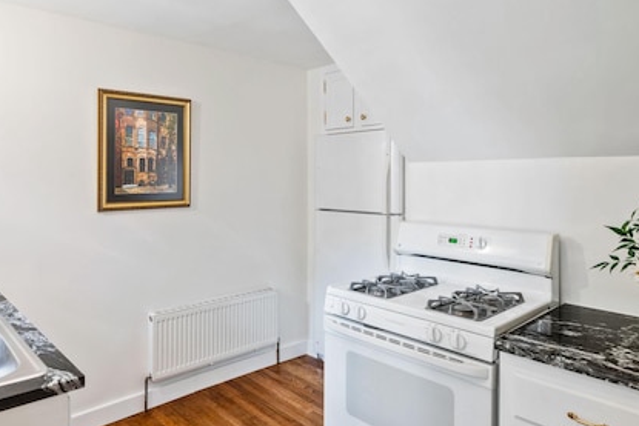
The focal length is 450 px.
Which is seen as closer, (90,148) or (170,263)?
(90,148)

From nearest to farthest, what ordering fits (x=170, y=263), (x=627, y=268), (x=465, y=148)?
(x=627, y=268)
(x=465, y=148)
(x=170, y=263)

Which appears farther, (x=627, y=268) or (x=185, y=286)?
(x=185, y=286)

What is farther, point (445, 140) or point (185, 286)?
point (185, 286)

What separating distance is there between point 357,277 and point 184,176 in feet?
4.58

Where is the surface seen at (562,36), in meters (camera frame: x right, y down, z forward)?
(0.87, -0.64, 1.65)

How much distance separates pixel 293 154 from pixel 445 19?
193cm

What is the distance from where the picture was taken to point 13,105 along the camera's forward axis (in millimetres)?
2101

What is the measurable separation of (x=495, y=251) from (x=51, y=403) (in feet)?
6.41

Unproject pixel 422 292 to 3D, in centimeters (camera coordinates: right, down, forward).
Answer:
(48, 37, 222)

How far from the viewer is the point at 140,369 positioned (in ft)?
8.95

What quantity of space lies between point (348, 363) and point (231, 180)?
155cm

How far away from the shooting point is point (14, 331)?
4.67 ft

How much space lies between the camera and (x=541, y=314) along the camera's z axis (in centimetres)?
202

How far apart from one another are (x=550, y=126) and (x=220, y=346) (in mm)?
2358

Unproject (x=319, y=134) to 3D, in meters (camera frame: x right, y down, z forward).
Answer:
(-0.01, -0.62, 3.49)

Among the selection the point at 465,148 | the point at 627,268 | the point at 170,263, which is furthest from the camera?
the point at 170,263

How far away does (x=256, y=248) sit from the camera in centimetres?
332

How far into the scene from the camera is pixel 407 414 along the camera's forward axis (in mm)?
1927

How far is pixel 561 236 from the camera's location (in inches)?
86.7

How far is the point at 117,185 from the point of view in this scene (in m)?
2.53

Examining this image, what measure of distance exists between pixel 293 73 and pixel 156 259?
1.77 metres

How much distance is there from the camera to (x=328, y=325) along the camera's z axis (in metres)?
2.17
